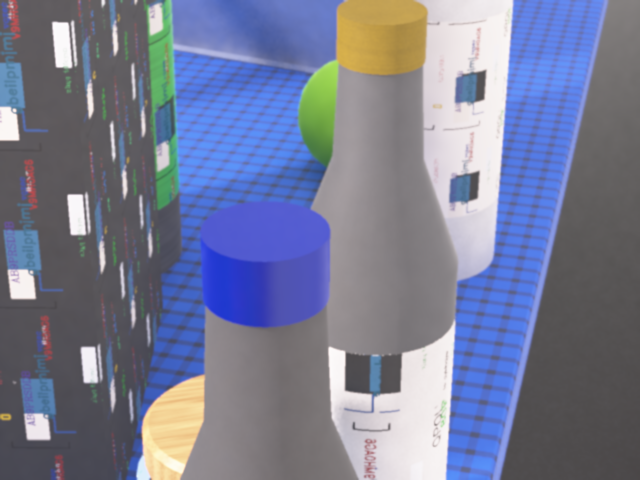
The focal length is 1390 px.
Is the bottle at <387, 252> out past 0.2 m from the camera? (yes/no)
yes
Camera distance of the point at <447, 131>?
It's roughly 0.72 m from the lens.
What is the distance between the camera and the point at <221, 233>?
Close to 0.32 m.
By what amount is the point at <570, 222> deeper than the point at <386, 474>?
Depth difference is 1.92 m.
